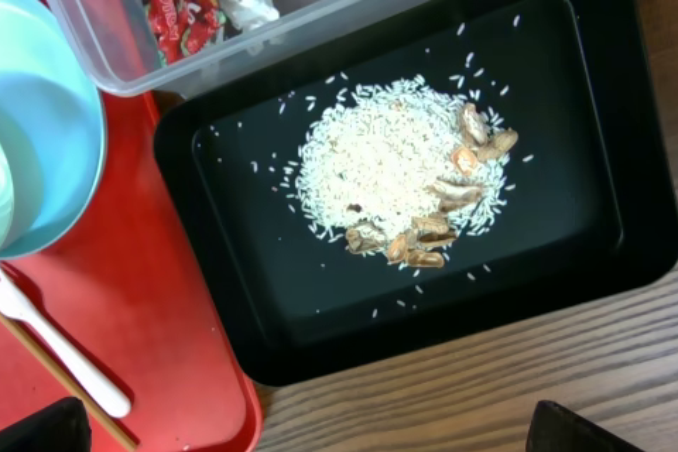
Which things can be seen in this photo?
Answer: Black tray, rice-like grains, brown pieces, red tray, blue bowl, white utensil, wooden stick, clear plastic container, wrappers.
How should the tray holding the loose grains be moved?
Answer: Keep it level and move it slowly so the grains don't slide or spill.
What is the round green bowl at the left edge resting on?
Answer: The bowl is blue, on a red tray.
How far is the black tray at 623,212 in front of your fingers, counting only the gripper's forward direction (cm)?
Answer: 19.6 cm
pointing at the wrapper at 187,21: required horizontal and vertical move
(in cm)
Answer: left 6.9 cm, up 8.3 cm
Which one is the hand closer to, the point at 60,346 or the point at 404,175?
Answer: the point at 404,175
